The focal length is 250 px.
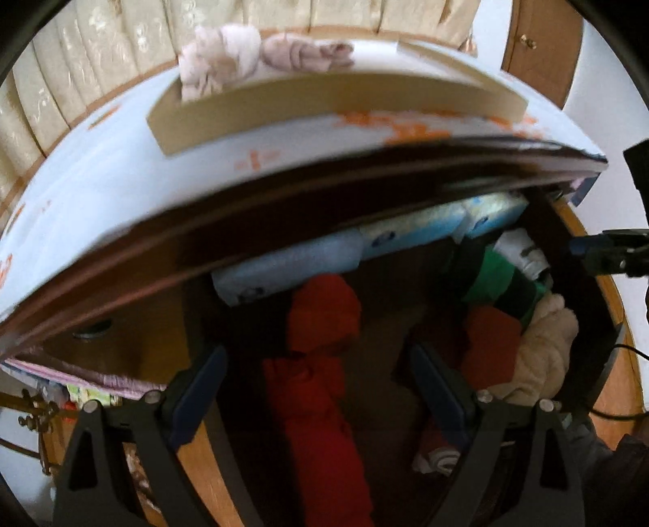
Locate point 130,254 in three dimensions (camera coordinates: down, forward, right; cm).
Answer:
(-1.0, 8.8, -8.5)

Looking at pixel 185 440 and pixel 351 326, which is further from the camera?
pixel 351 326

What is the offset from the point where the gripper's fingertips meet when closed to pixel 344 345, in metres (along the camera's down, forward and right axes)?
(0.021, 0.066, 0.022)

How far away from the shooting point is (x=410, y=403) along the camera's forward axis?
0.189 m

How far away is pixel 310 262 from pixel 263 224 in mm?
100

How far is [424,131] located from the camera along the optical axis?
0.370 ft

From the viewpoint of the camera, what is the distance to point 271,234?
0.406 ft

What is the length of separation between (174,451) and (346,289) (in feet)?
0.584

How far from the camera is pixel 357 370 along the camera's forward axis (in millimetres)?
204

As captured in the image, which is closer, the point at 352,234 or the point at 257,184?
the point at 257,184

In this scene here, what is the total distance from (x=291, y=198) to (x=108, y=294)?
0.115 metres

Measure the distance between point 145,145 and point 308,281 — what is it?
17.6cm

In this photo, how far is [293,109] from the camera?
0.381 feet

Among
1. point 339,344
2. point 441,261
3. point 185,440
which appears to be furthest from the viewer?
point 441,261

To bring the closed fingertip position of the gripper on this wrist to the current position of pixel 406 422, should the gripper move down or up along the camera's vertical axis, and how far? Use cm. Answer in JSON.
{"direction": "down", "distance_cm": 9.3}

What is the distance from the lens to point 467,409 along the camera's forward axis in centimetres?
6.1

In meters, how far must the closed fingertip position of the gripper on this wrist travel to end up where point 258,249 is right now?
0.060

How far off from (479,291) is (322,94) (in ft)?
0.723

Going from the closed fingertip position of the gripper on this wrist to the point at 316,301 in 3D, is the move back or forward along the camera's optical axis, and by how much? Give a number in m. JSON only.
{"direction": "forward", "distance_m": 0.071}

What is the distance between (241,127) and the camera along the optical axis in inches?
4.55

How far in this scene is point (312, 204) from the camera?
0.112m

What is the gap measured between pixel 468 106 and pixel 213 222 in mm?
195

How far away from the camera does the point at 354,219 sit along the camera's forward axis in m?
0.139

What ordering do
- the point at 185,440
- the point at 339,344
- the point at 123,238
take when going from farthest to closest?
the point at 339,344 → the point at 123,238 → the point at 185,440

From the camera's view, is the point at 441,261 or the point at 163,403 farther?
the point at 441,261

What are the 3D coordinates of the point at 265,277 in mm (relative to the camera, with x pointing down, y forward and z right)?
(0, 205, -44)

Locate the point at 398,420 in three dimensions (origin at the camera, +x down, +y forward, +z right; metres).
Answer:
(0.124, 0.182, 0.070)
